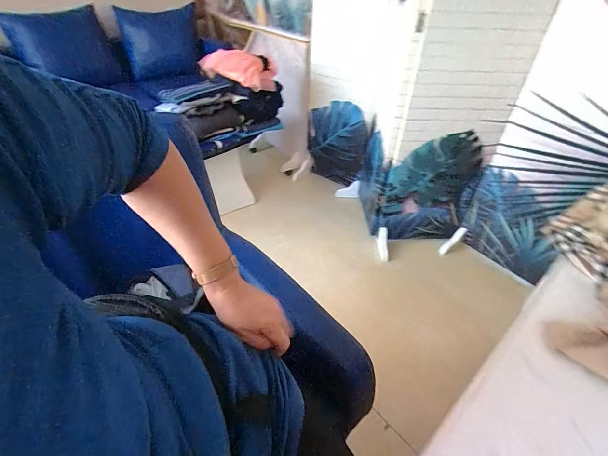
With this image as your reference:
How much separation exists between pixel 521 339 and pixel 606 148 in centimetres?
116.3

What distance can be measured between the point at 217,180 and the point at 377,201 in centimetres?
72.4

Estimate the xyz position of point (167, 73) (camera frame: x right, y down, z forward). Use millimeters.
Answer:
(-895, -1014, 2079)

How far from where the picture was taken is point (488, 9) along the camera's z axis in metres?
1.047

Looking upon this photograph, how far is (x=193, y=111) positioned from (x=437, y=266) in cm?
124.4

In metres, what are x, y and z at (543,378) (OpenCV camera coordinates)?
(0.221, 0.139, 0.292)

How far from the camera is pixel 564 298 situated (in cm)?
37.4

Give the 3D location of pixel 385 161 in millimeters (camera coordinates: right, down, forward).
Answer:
(349, -283, 1355)

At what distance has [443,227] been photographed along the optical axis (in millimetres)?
1503

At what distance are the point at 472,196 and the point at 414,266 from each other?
0.401 m

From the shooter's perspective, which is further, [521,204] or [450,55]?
[521,204]

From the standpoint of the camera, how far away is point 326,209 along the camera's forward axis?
65.71 inches

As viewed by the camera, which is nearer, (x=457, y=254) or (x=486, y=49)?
(x=486, y=49)

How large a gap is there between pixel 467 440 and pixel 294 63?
5.852ft

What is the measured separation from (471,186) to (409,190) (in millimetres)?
264

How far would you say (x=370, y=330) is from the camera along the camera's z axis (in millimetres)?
1227

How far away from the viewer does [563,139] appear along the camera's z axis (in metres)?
1.135

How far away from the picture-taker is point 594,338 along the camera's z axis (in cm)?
31.3

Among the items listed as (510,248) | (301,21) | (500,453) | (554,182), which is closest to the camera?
(500,453)

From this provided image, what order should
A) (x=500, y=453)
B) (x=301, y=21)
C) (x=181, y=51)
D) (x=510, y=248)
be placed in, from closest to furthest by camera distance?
(x=500, y=453) < (x=510, y=248) < (x=301, y=21) < (x=181, y=51)

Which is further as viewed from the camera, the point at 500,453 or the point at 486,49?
the point at 486,49

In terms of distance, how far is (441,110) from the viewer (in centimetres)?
118.4

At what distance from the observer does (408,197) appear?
4.638ft
